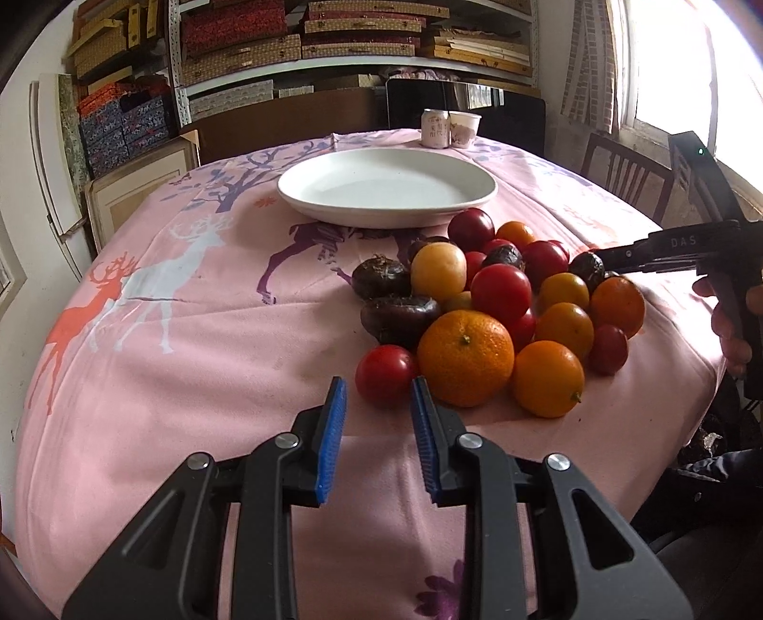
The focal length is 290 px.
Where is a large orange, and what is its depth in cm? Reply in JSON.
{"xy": [465, 354], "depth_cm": 11.8}
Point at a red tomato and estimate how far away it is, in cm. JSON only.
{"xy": [501, 294], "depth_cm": 13.5}
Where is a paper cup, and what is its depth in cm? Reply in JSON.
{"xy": [465, 123], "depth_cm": 52.8}
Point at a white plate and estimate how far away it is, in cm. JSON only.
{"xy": [364, 188], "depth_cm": 35.1}
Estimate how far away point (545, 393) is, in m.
0.111
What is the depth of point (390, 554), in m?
0.080
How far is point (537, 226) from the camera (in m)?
0.286
